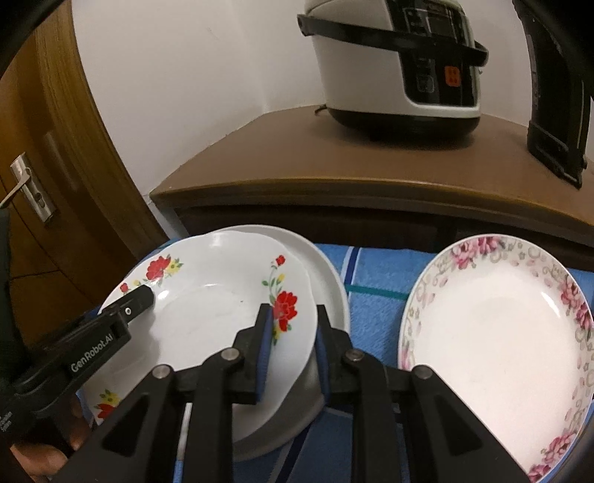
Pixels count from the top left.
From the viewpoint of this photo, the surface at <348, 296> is 5.9 inches away.
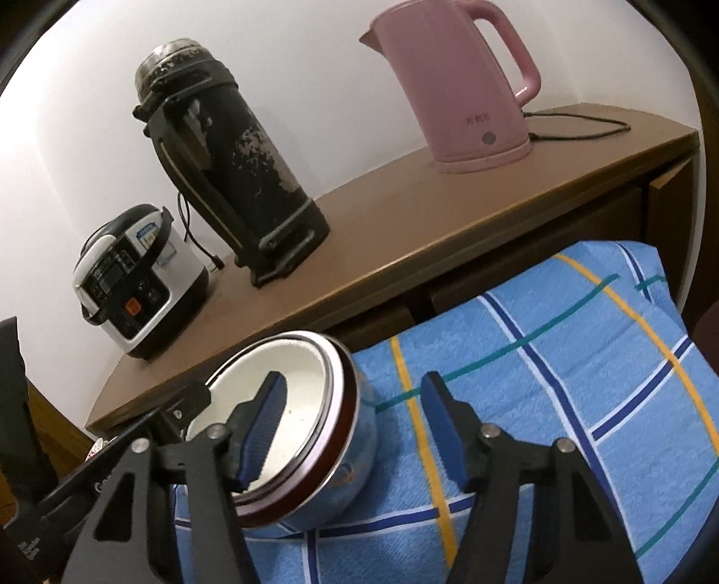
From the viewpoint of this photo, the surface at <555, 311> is 5.8 inches away.
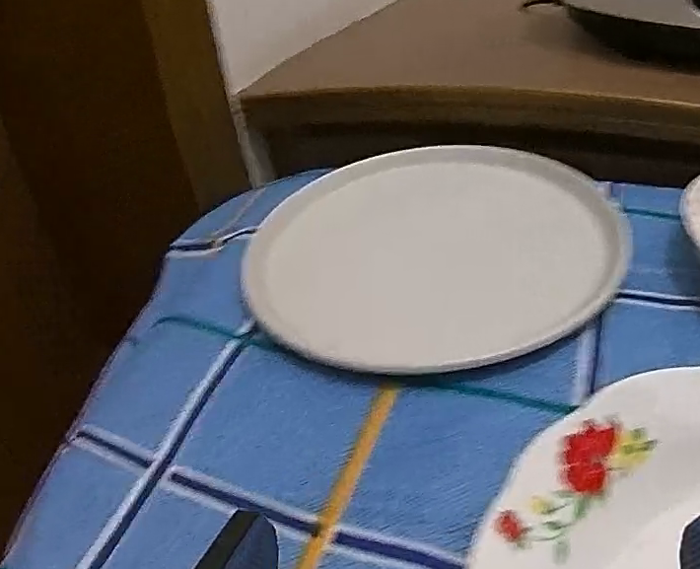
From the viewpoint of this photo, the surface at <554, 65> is 16.4 inches away.
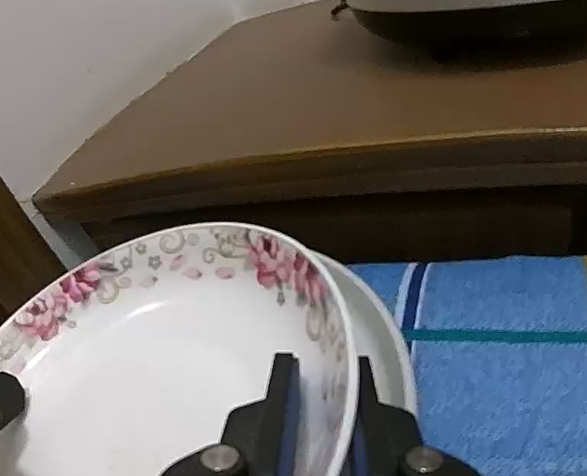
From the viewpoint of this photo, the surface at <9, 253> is 11.8 inches away.
